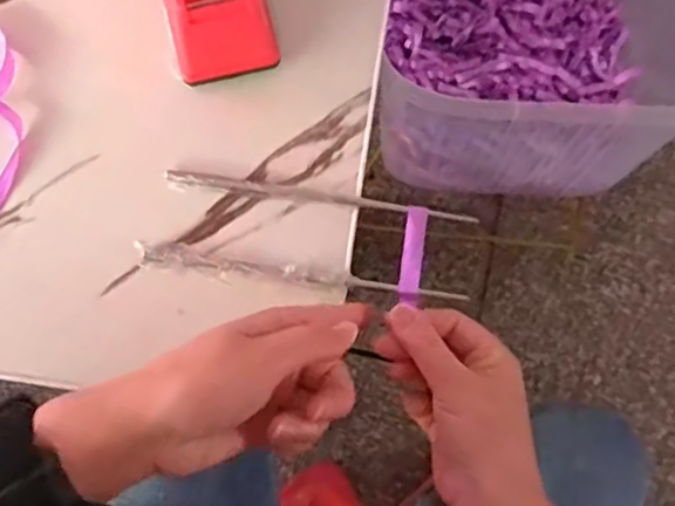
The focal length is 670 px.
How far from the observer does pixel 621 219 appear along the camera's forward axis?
3.879 feet

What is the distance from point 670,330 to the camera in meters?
1.115

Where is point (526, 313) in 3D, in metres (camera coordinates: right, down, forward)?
(0.314, 0.100, 1.108)

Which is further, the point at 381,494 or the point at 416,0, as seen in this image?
the point at 381,494

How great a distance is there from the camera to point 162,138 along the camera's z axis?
1.318 feet

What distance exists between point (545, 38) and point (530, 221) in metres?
0.426

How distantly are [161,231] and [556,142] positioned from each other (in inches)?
20.74

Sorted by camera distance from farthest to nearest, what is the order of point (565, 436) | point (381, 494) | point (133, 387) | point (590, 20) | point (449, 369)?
point (381, 494)
point (590, 20)
point (565, 436)
point (449, 369)
point (133, 387)

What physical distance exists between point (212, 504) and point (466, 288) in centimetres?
70.8

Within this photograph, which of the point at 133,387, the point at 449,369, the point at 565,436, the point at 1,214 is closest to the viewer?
the point at 133,387

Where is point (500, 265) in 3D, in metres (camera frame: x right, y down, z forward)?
(0.280, 0.021, 1.142)

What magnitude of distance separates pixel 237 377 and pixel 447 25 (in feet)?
2.103

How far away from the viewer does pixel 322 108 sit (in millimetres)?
414

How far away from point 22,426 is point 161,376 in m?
0.061

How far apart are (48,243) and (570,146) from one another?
1.904 feet

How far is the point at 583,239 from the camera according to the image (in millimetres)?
1138

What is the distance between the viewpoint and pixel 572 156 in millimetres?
755

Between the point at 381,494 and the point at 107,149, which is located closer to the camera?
the point at 107,149

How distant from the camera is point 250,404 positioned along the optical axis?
0.293 metres

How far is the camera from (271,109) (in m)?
0.413

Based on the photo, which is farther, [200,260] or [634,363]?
[634,363]

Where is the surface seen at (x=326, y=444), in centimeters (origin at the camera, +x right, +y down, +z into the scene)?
(-1.7, 29.9, 104.1)

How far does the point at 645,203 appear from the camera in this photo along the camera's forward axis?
118.7 centimetres
